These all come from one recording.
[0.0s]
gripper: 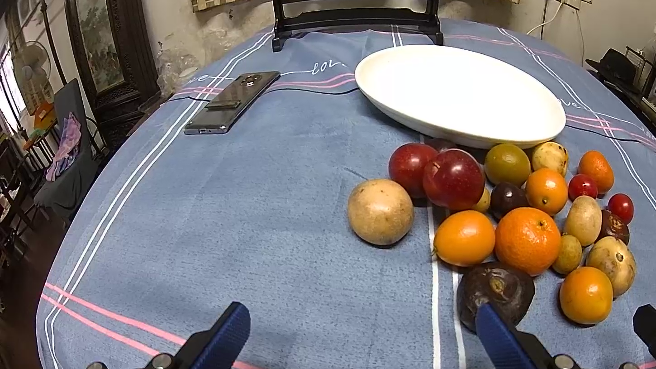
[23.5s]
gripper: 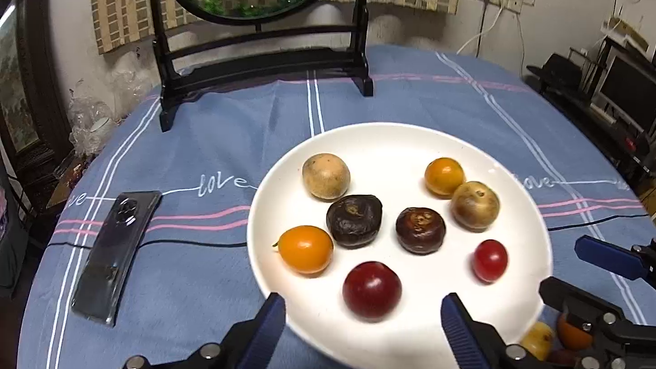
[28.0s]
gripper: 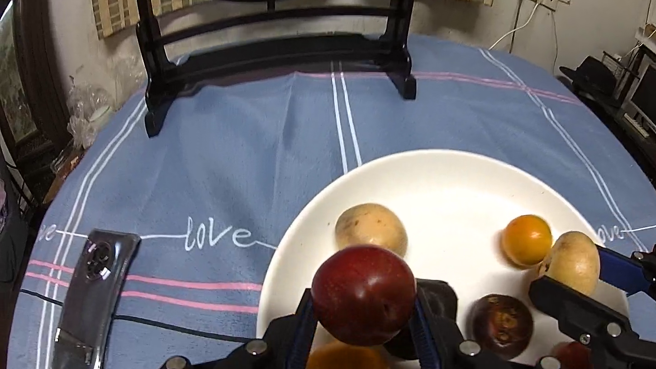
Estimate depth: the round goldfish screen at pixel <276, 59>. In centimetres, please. 31.0 cm
